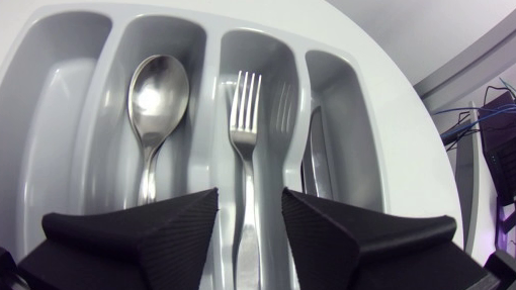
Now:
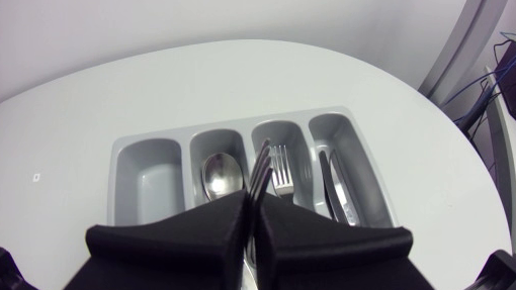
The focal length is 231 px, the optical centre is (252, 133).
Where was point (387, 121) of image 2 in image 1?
[380, 101]
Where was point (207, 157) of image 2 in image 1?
[148, 56]
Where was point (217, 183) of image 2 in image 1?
[147, 96]
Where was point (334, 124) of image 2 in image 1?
[333, 73]
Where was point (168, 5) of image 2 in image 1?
out of view
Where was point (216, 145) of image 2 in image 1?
[166, 42]
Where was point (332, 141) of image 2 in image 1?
[320, 96]
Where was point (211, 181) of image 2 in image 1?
[141, 91]
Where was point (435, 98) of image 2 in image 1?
[428, 102]
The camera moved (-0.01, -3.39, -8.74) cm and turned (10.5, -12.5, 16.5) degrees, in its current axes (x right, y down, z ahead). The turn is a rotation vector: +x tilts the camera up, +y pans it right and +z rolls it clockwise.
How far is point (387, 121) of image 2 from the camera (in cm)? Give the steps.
Match in image 1: (380, 101)
Lens distortion: too large to triangulate
Depth by eye: about 33.7 cm
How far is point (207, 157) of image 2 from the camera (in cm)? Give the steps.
Match in image 1: (148, 56)
Lens distortion: too large to triangulate
Depth by eye: about 25.8 cm
